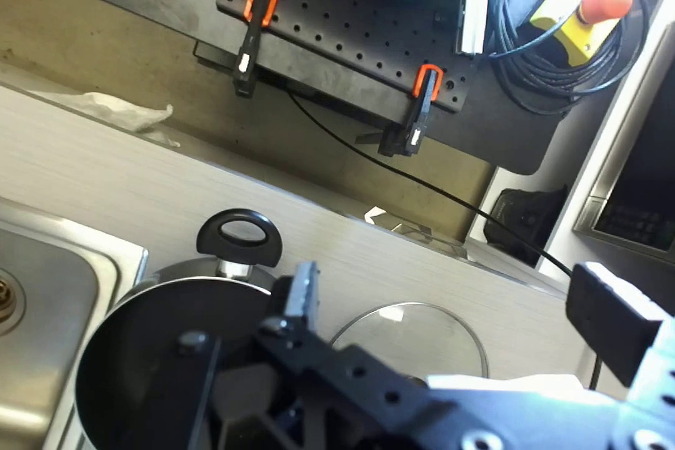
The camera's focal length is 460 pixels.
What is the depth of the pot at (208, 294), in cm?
47.7
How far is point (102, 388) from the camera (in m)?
0.505
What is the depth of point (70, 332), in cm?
76.8
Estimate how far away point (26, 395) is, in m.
0.772
